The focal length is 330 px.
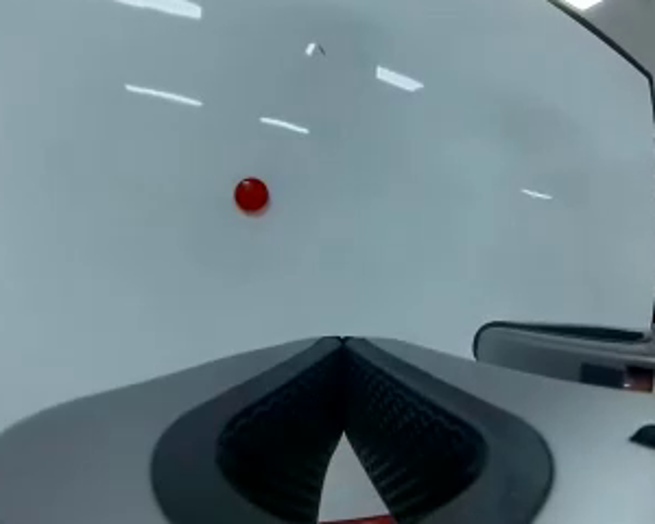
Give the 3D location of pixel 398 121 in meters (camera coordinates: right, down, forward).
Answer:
(0.074, -0.145, 0.315)

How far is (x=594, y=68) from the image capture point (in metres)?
0.408

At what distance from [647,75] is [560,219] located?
21.25 inches

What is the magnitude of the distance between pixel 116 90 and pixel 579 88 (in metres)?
0.638

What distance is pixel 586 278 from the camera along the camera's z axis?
1.420 ft

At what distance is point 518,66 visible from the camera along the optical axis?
0.354 m

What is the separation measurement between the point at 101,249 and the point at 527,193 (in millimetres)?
472

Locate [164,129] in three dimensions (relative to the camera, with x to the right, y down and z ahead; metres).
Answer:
(-0.145, -0.108, 0.257)

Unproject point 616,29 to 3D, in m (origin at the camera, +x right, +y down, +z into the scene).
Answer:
(2.670, -1.958, 1.845)

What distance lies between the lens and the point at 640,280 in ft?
1.627

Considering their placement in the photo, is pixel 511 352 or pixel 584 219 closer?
pixel 511 352

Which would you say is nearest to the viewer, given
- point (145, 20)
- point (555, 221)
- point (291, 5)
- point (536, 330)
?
point (536, 330)

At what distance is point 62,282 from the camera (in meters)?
0.252

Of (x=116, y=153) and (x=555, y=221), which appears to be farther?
(x=555, y=221)

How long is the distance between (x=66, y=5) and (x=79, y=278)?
0.257 meters

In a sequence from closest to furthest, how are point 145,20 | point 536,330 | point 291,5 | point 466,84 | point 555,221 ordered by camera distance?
point 536,330 < point 145,20 < point 291,5 < point 466,84 < point 555,221

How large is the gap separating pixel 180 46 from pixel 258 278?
22.5 cm

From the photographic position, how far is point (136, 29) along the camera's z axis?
0.233 metres

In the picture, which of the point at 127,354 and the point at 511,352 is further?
the point at 127,354

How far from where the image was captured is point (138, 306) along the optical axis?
27.3cm

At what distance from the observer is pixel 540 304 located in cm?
40.4

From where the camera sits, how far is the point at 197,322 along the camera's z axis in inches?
11.34

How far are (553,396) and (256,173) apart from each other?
0.269 meters
